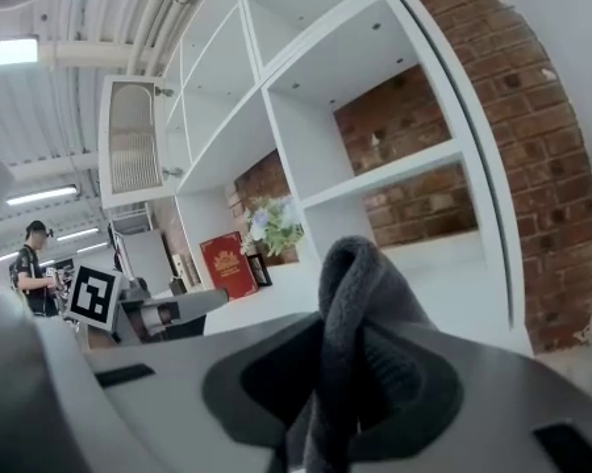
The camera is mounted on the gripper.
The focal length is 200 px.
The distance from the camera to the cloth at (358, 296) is 92 mm.
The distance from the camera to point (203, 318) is 268 mm.
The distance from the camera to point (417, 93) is 373 mm.
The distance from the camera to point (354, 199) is 463 mm.
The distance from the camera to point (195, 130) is 637 mm.
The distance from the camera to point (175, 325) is 225 mm.
